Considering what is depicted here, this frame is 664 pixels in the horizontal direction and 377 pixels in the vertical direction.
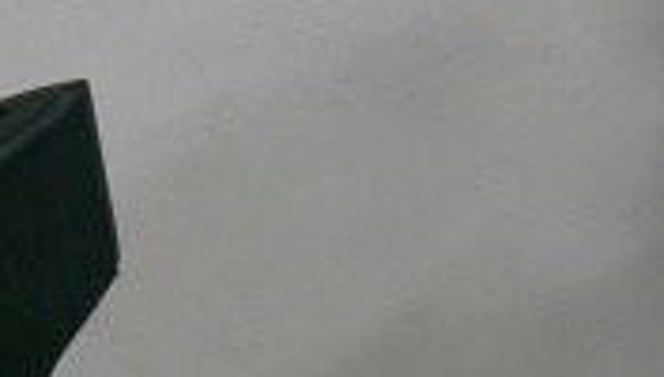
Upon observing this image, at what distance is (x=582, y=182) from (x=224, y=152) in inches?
2.65

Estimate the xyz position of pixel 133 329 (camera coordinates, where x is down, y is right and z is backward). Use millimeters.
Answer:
(24, -33, -146)

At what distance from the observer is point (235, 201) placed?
154 mm

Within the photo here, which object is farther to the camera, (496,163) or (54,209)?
(496,163)

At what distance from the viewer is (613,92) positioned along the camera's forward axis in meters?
0.15

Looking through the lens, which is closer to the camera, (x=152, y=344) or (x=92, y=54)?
(x=152, y=344)

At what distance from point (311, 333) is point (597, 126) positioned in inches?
2.54

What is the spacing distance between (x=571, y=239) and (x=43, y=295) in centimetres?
8.8

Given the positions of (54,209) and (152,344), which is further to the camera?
(152,344)

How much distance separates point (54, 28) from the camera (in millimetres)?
181

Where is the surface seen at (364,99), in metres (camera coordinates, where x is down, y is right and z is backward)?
(-0.017, 0.007, -0.160)

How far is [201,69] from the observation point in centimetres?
16.9

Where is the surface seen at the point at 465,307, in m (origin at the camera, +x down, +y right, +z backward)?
(0.020, 0.023, -0.138)

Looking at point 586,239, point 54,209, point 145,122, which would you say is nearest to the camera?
point 54,209

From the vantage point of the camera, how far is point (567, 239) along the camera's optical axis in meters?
0.14

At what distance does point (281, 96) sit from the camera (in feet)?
0.54

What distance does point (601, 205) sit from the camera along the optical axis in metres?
0.14

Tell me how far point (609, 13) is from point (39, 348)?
125 millimetres

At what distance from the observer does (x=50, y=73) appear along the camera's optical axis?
0.17 meters

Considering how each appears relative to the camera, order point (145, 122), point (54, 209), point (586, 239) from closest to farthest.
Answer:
point (54, 209) → point (586, 239) → point (145, 122)

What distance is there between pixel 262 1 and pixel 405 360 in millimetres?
83

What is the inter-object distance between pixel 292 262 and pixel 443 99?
4.3cm

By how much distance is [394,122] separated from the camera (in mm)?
157
